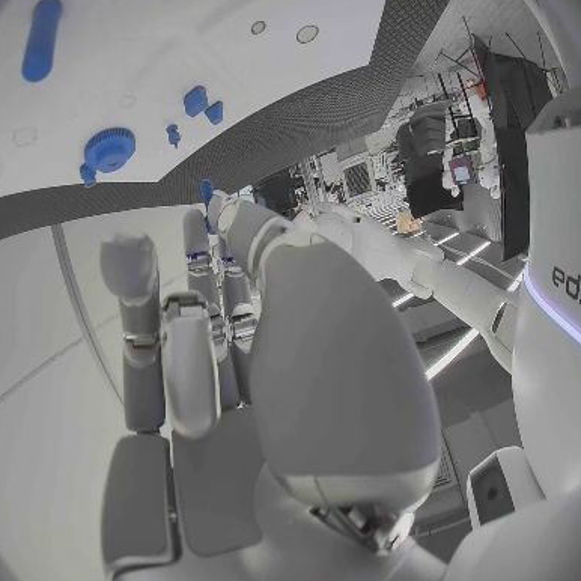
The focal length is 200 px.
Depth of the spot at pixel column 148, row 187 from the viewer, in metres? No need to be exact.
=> 0.32 m
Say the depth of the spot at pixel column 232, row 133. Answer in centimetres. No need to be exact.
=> 29 cm
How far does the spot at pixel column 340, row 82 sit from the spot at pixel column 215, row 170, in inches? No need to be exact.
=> 13 in
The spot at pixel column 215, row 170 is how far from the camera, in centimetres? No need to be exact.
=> 43 cm
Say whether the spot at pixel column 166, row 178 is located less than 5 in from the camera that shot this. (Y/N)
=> N
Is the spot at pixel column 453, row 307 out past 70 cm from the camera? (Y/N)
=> N
